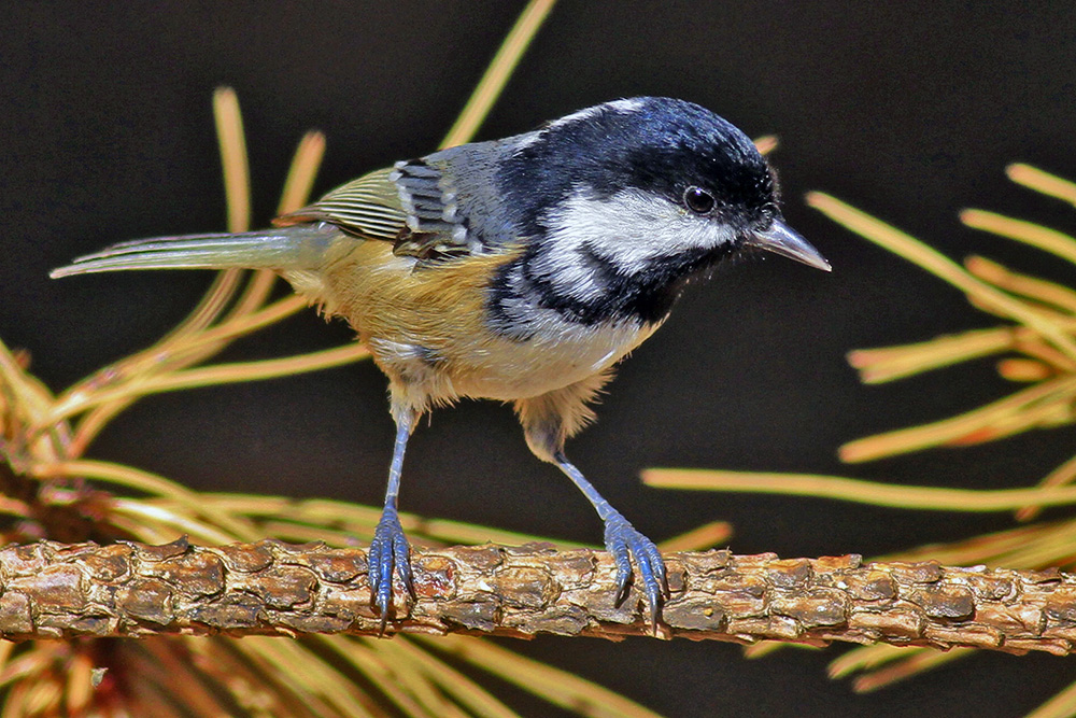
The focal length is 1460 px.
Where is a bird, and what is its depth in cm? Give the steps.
Location: (513, 275)
Edges: (51, 275), (777, 210)
Apparent span = sqrt((777 - 51)^2 + (275 - 210)^2) = 729 px
Physical span: about 9.3 cm
Depth = focal length * physical span / apparent span = 1460 * 9.3 / 729 = 18.6 cm
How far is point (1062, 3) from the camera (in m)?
0.216
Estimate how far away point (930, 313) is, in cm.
22.9
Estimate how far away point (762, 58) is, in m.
0.218
